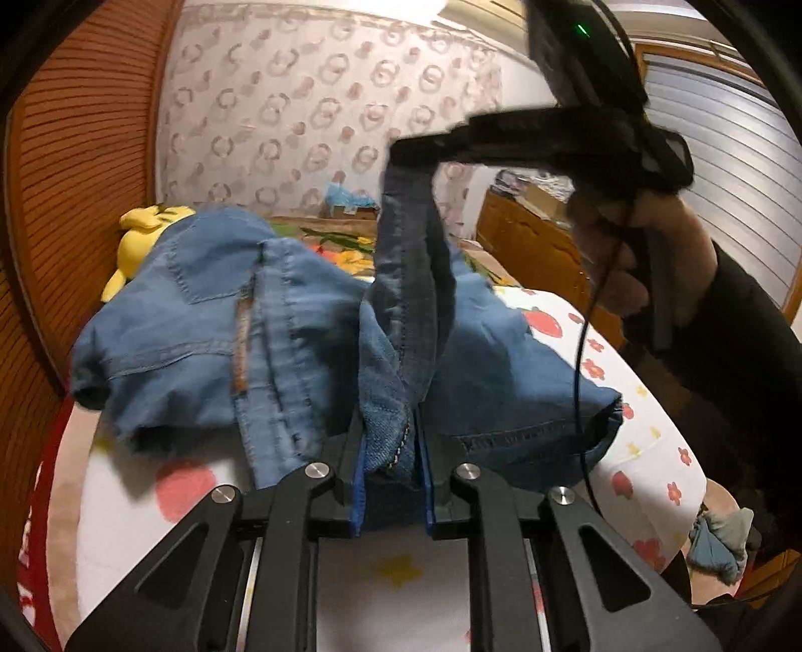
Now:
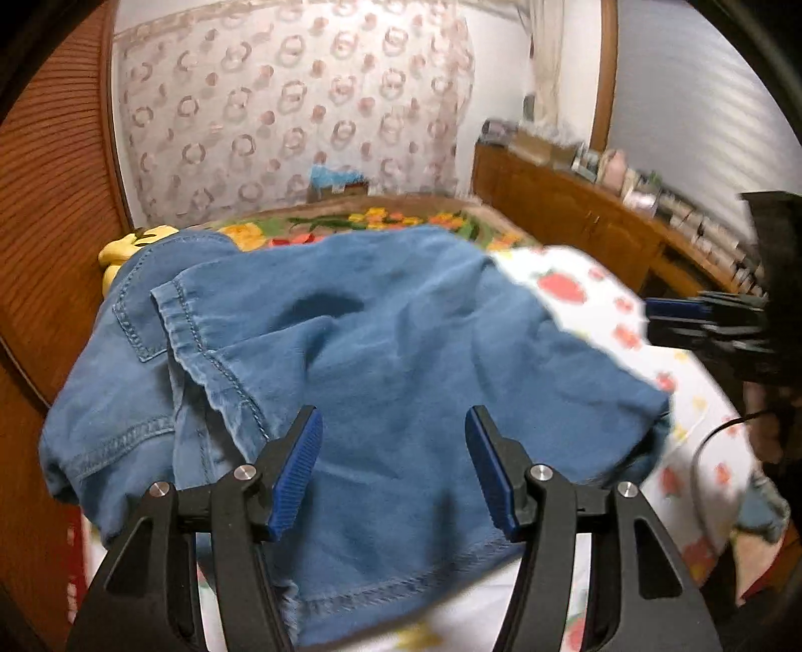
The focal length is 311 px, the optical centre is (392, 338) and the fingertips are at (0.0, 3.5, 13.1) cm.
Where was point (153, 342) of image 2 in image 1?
[202, 290]
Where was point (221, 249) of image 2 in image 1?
[265, 232]
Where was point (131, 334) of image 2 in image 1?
[179, 280]
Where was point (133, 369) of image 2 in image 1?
[180, 305]
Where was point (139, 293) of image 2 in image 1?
[189, 249]
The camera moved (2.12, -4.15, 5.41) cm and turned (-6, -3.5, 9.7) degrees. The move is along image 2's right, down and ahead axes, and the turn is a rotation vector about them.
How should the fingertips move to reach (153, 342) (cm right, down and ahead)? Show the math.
In image 1: (202, 290)
Lens distortion: too large to triangulate
Estimated depth ≈ 18.4 cm
Right of the camera ≈ -18.2 cm
Down from the camera ≈ 0.3 cm
Offset = (right, down, depth) − fingertips = (-18.2, 0.3, 18.4) − (0.0, 3.5, 13.1) = (-18.2, -3.2, 5.3) cm
Is that point where the fingertips would close? no
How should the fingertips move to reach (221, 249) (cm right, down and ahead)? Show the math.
In image 1: (265, 232)
Lens distortion: too large to triangulate
Estimated depth ≈ 25.4 cm
Right of the camera ≈ -16.3 cm
Down from the camera ≈ -8.4 cm
Offset = (right, down, depth) − fingertips = (-16.3, -8.4, 25.4) − (0.0, 3.5, 13.1) = (-16.3, -11.9, 12.3) cm
Is that point where the fingertips would close? no
